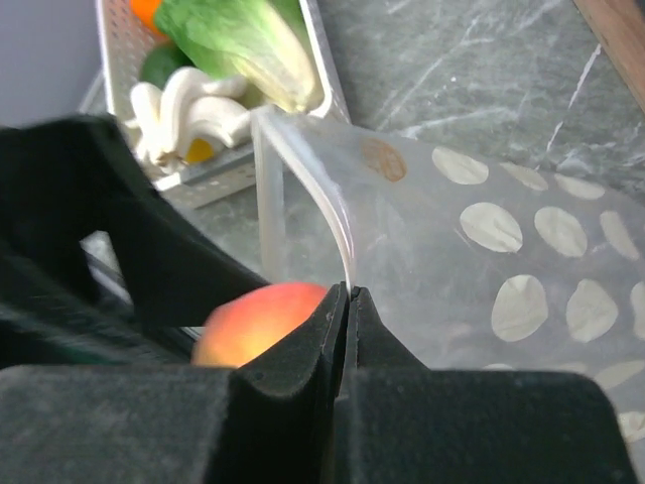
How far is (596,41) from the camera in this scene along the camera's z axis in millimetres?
336

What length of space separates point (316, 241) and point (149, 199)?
0.716ft

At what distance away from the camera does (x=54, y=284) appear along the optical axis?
13.9 cm

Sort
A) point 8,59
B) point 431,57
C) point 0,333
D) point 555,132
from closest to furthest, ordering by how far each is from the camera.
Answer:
point 0,333, point 555,132, point 431,57, point 8,59

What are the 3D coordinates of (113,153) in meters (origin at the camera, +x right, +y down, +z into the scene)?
(-0.088, -0.037, 0.193)

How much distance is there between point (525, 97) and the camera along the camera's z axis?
0.352 meters

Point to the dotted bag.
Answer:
(536, 253)

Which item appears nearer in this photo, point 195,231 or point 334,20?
point 195,231

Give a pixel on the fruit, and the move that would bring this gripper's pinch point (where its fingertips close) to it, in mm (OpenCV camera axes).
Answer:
(255,321), offset (-34, 12, 18)

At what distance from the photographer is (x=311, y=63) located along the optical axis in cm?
35.7

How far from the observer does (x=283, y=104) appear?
1.202 ft

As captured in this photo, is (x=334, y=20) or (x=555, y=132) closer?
(x=555, y=132)

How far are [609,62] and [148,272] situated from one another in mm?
370

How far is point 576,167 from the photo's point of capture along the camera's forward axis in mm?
326

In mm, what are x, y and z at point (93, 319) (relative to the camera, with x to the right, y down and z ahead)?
(-68, 23, 138)

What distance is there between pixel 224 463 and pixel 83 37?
68.1cm

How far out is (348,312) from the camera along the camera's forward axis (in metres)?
0.118

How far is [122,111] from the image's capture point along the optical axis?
0.431 meters

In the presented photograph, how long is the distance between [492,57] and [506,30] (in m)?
0.028
